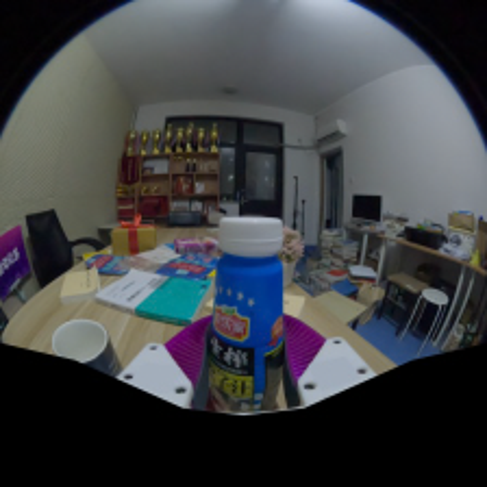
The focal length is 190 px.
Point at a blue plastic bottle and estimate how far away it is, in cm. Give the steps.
Pixel: (248, 305)
Endpoints: (214, 312), (282, 316)
Apparent span = sqrt((282 - 214)^2 + (316 - 312)^2) = 68 px
True span: about 3.9 cm
Depth = focal length * true span / apparent span = 190 * 3.9 / 68 = 10.9 cm
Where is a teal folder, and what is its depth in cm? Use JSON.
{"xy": [175, 296], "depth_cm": 40.5}
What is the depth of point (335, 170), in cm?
324.3
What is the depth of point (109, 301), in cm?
34.1
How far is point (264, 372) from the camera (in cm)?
10.4
